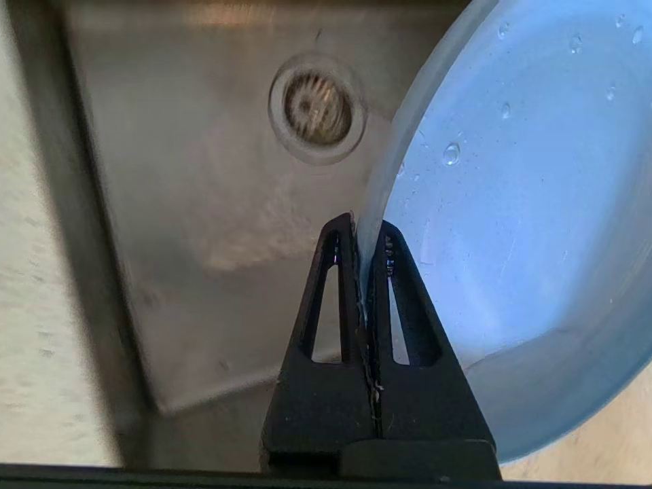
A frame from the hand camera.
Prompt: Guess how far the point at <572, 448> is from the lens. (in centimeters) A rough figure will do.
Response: Roughly 34 centimeters.

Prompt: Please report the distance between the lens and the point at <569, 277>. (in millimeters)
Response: Roughly 215 millimeters.

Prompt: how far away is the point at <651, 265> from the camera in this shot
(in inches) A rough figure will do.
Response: Roughly 9 inches.

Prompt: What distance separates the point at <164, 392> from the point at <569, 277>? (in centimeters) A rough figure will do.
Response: Roughly 36 centimeters.

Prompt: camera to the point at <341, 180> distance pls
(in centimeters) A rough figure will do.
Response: Roughly 51 centimeters.

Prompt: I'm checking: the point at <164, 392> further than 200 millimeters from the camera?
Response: Yes.

